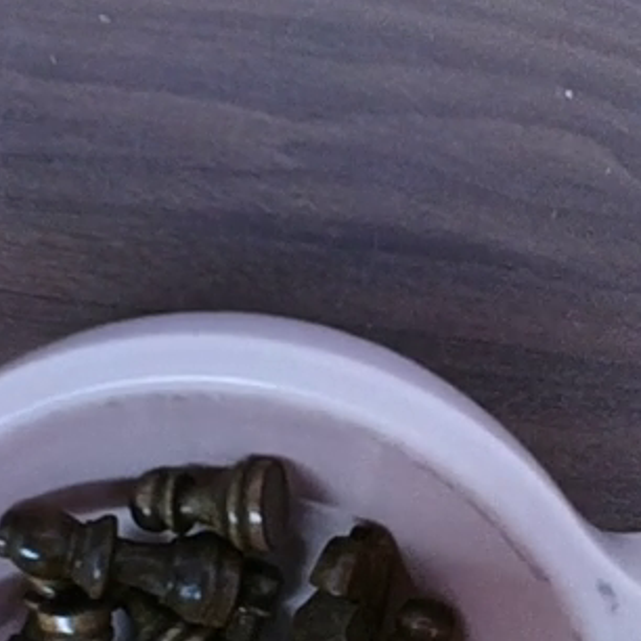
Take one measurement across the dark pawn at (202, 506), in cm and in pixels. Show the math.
Real size ≈ 2.7 cm
Opposite edges: (130, 506), (288, 506)
Apparent size = 288 - 130 = 158 px
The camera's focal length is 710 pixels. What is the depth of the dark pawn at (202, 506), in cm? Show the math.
Distance = focal length × real size / apparent size = 710 × 2.7 / 158 = 12.1 cm
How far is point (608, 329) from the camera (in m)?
0.145
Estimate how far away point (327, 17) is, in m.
0.162
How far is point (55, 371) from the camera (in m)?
0.099
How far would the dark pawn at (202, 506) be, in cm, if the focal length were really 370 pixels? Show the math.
Distance = focal length × real size / apparent size = 370 × 2.7 / 158 = 6.3 cm
